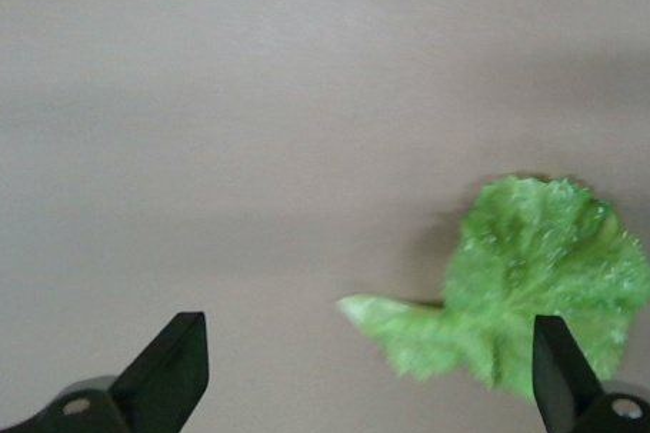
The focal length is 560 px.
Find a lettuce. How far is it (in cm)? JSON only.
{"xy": [545, 247], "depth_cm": 29.4}
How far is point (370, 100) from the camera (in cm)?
30.5
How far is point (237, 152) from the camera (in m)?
0.321
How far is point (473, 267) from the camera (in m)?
0.300
